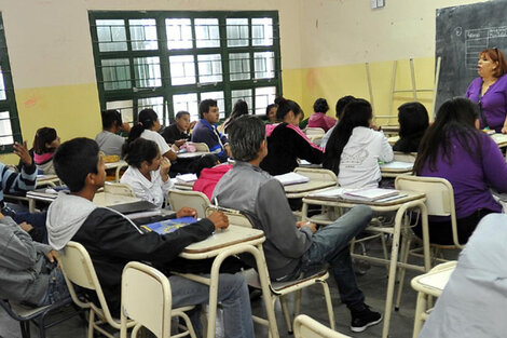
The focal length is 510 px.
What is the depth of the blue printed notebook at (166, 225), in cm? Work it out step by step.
Opposite edges: (145, 230), (197, 219)
Physical span ≈ 22.1 cm
Apparent span = √((197 − 145)² + (230 − 219)²) = 53 px
Distance from the camera = focal length × physical span / apparent span = 510 × 22.1 / 53 = 212.7 cm
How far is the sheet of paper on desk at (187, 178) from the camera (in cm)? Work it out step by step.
Opposite edges: (175, 179), (197, 177)
Physical span ≈ 15.8 cm
Apparent span = √((197 − 175)² + (179 − 177)²) = 22 px
Distance from the camera = focal length × physical span / apparent span = 510 × 15.8 / 22 = 366.3 cm
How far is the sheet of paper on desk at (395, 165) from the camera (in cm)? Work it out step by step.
Opposite edges: (380, 165), (413, 166)
Physical span ≈ 21.6 cm
Apparent span = √((413 − 380)² + (166 − 165)²) = 33 px
Distance from the camera = focal length × physical span / apparent span = 510 × 21.6 / 33 = 333.8 cm
